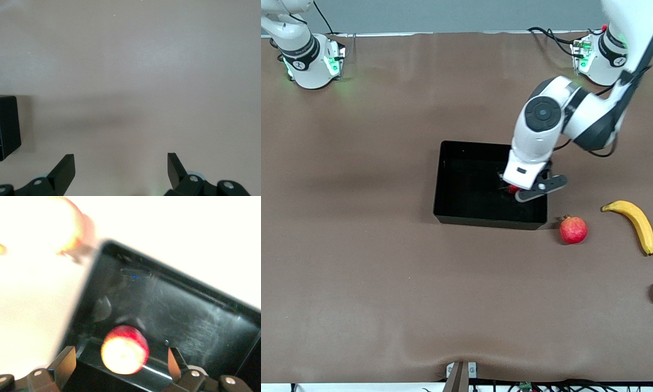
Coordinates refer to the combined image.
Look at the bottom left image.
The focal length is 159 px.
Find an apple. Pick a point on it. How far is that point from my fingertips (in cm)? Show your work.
Where the fingertips would meet: at (121, 355), depth ≈ 16.4 cm
Apple: at (124, 349), depth ≈ 22.8 cm
Forward = object depth - fingertip depth = 22.8 - 16.4 = 6.4 cm
Right of the fingertips ≈ 0.0 cm
Down from the fingertips ≈ 1.6 cm
Straight-line distance = √(forward² + right² + down²) = √(6.4² + 0.0² + 1.6²) = 6.6 cm
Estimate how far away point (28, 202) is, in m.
0.271
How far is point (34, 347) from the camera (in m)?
0.315
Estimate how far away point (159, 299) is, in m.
0.283
